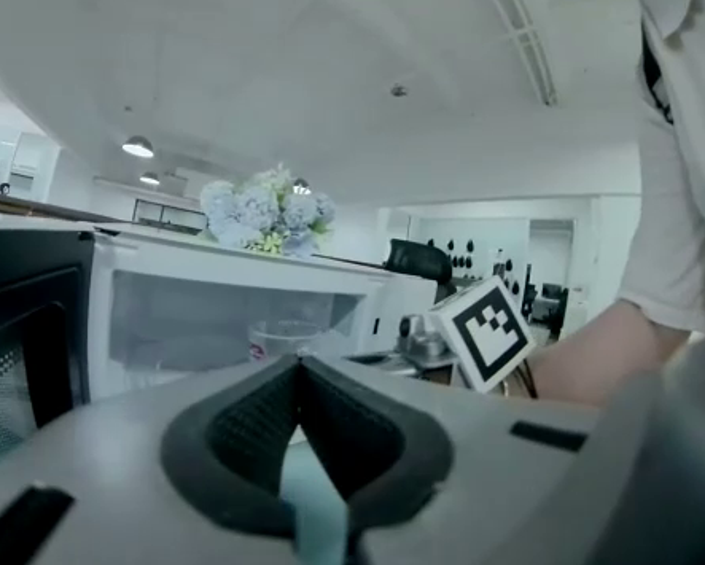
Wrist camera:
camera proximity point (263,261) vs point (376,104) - point (263,261)
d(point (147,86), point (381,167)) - 4.34 m
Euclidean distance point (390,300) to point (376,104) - 3.93 m
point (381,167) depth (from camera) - 4.17 m
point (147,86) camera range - 2.03 m
